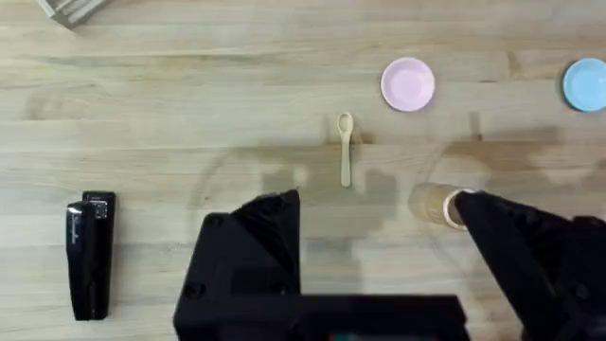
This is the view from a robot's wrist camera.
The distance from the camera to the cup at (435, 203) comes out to 48.5cm.
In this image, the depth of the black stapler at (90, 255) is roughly 44.4cm.
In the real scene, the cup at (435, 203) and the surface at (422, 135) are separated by 10.2cm, point to point.
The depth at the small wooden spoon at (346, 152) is 50.8cm.
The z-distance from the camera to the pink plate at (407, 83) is 51.0cm.
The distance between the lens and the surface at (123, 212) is 49.7cm.
